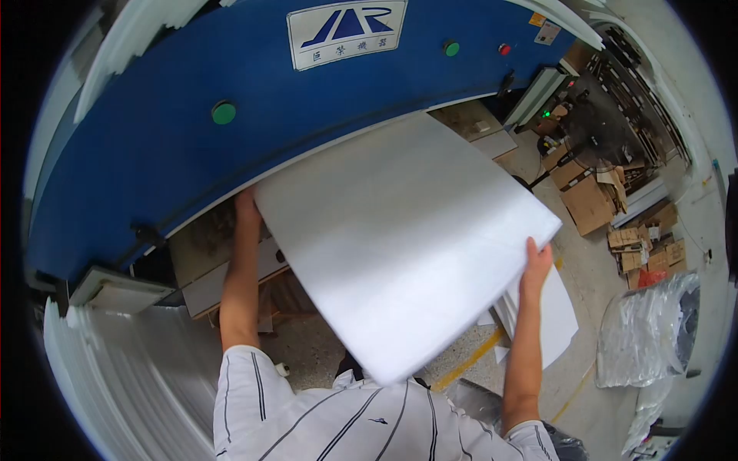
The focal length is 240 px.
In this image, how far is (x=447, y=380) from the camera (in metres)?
1.383

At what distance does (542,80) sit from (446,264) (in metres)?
0.912

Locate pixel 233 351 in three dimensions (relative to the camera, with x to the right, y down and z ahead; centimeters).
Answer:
(-24.2, 19.9, 28.5)

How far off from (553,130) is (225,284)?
10.757 ft

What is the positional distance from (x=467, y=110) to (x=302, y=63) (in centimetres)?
76.0

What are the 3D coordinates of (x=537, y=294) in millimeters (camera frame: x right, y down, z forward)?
(306, 132, 386)

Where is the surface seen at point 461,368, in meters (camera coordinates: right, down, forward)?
(0.562, 1.018, 1.420)

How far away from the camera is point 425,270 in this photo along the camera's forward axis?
16.92 inches

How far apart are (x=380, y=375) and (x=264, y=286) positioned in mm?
623

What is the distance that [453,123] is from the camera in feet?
2.885

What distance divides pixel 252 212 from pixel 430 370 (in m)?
1.476

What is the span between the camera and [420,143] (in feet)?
1.719

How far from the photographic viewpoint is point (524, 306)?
1.289ft

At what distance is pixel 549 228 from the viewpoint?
421 millimetres

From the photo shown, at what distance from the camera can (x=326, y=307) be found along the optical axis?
0.417m

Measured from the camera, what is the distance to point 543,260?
1.318 feet

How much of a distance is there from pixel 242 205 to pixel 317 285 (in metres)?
0.265

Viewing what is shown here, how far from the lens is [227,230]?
0.613 m
